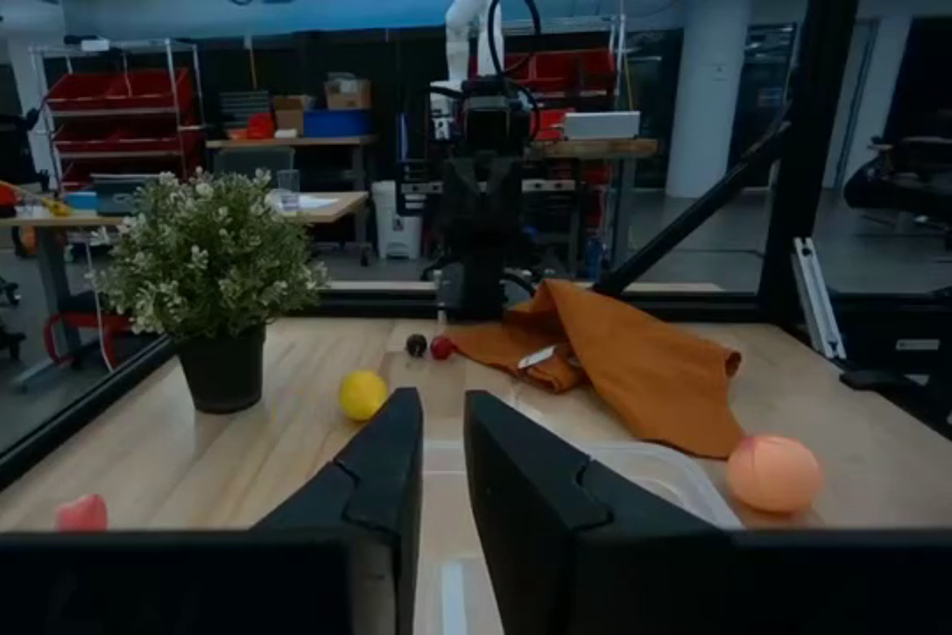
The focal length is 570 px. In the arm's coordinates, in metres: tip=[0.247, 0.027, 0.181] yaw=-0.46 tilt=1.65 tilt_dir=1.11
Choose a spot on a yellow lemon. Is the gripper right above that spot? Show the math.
Yellow lemon: at (362, 395)
Going straight down, the gripper lands: below the picture
Offset right in the picture ≈ -0.036 m
Offset up in the picture ≈ 0.358 m
Picture right, in the arm's axes = (cos(yaw), sin(yaw)) = (cos(-0.46), sin(-0.46)) = (0.896, -0.444)
Picture up, in the arm's axes = (-sin(yaw), cos(yaw)) = (0.444, 0.896)
Move = offset right · picture right + offset up · picture up = -0.036 · (0.896, -0.444) + 0.358 · (0.444, 0.896) = (0.127, 0.337) m
New position = tip + move = (0.247, 0.027) + (0.127, 0.337) = (0.374, 0.364) m
Length of the move = √(0.127² + 0.337²) = 0.360 m
Lined up (within 0.02 m)? 0.360 ≥ 0.02, so no
